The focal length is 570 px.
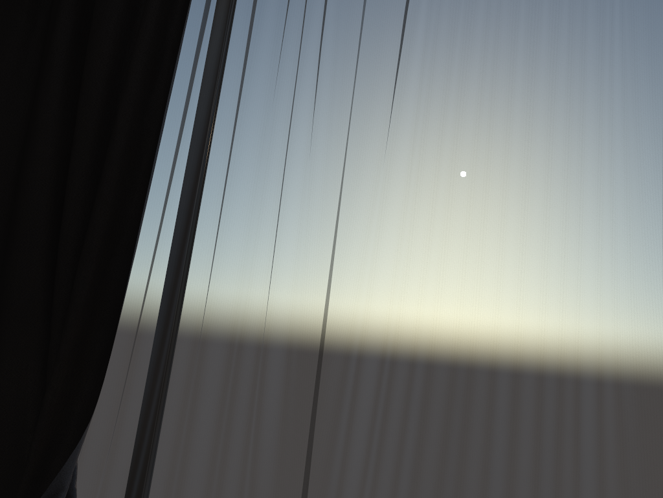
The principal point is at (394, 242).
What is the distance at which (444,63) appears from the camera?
84.5 inches

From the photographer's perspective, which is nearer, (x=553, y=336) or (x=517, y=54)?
(x=553, y=336)

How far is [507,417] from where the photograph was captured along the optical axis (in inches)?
69.1

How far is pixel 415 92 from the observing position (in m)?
2.13

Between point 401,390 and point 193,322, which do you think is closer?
point 401,390

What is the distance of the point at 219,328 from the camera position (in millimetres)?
2071

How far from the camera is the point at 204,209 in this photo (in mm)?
2208

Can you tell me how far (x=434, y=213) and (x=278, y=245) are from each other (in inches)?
22.4

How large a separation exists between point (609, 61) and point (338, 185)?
105cm

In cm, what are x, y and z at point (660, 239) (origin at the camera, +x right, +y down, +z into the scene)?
(84, -1, 179)

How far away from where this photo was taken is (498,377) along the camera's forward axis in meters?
1.84

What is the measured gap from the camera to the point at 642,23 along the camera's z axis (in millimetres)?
1966

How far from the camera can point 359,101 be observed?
7.06ft

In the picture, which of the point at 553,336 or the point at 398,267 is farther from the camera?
the point at 398,267

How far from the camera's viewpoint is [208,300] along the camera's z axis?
2.06 metres

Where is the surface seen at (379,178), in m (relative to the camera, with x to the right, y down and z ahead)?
(-0.06, -0.24, 2.11)

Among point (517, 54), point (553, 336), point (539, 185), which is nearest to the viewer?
point (553, 336)

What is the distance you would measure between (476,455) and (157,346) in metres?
1.23

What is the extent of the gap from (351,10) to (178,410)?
165 centimetres

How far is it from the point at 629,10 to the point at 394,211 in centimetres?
109

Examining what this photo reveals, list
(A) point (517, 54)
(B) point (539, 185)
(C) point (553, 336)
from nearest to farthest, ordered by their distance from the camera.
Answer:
(C) point (553, 336) → (B) point (539, 185) → (A) point (517, 54)

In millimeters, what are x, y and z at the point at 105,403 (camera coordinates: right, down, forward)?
(-1076, 596, 2120)

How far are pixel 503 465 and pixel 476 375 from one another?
0.92ft
